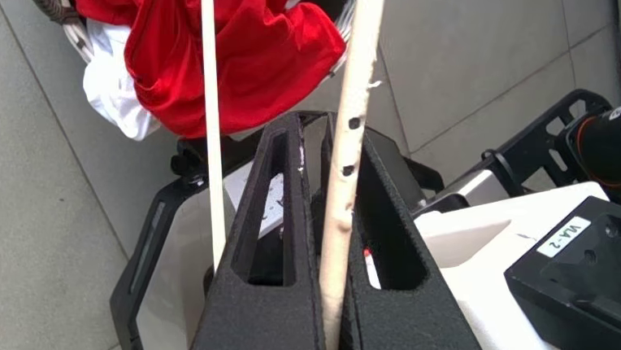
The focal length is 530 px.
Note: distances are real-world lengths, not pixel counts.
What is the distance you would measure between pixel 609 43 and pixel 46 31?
58.35 inches

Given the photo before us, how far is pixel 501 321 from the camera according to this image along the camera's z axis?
31.4 cm

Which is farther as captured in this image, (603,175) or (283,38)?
(603,175)

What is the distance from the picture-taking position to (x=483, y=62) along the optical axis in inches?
49.19

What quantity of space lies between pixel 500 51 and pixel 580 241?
1051 mm

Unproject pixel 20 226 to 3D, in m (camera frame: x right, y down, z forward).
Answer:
(-0.422, 0.075, 0.735)

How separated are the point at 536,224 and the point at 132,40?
0.313 metres

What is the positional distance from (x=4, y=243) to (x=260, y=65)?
0.500 meters

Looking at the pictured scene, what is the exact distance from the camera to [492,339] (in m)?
0.312

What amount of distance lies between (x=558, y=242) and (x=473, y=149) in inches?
39.12

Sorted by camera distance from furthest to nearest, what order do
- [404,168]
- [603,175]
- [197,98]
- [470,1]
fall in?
[470,1] > [404,168] > [603,175] > [197,98]

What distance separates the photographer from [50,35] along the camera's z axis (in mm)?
708

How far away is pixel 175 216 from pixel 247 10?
10.58 inches

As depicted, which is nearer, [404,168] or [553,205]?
[553,205]

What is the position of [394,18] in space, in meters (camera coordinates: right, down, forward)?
(0.166, -0.316, 1.070)

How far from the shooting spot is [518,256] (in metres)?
0.331

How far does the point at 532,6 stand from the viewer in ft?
4.323

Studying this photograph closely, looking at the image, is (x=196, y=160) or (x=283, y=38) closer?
(x=283, y=38)

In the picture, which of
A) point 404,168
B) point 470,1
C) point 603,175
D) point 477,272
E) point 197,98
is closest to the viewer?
point 477,272

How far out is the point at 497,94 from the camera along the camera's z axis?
1.302 meters

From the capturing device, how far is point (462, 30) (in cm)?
119.4

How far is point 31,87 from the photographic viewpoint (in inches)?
27.76

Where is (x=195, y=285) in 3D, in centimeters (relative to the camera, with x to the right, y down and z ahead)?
(-13.9, 13.1, 62.8)
